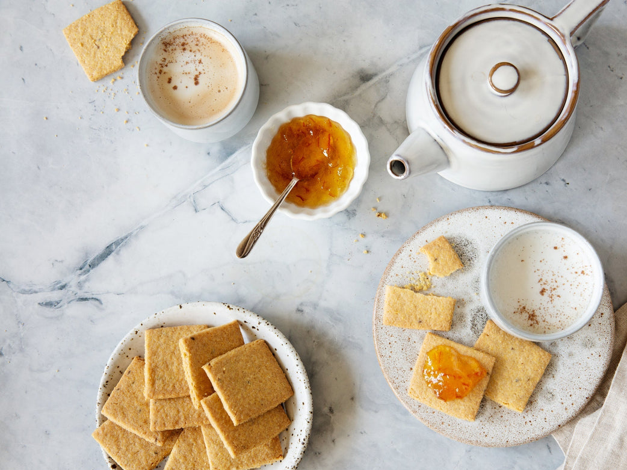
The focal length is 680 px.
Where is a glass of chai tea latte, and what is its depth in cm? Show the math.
Location: (198, 80)
Endpoints: (158, 31), (239, 129)
Span in the image = sqrt((239 - 158)^2 + (129 - 31)^2) = 127 px
Physical span: about 9.9 cm
Distance from the camera = focal length * physical span / span in the image = 680 * 9.9 / 127 = 53.0 cm
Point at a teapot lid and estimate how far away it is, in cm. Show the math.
Location: (502, 80)
Endpoints: (437, 72), (568, 89)
Span in the image = sqrt((568 - 437)^2 + (89 - 72)^2) = 132 px
Physical span: about 8.5 cm
Distance from the camera = focal length * physical span / span in the image = 680 * 8.5 / 132 = 43.8 cm
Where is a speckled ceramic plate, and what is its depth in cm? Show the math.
Location: (470, 321)
Endpoints: (408, 241), (564, 423)
Span in the image = sqrt((564 - 408)^2 + (423 - 241)^2) = 240 px
Physical span: about 18.3 cm
Distance from the camera = focal length * physical span / span in the image = 680 * 18.3 / 240 = 51.9 cm
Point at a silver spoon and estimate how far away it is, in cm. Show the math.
Location: (265, 219)
Endpoints: (237, 256), (315, 162)
Span in the image = sqrt((315 - 237)^2 + (256 - 162)^2) = 122 px
Physical span: about 9.1 cm
Distance from the camera = focal length * physical span / span in the image = 680 * 9.1 / 122 = 50.7 cm
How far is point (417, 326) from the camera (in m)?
0.524
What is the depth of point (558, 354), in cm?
52.3
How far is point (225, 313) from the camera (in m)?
0.535
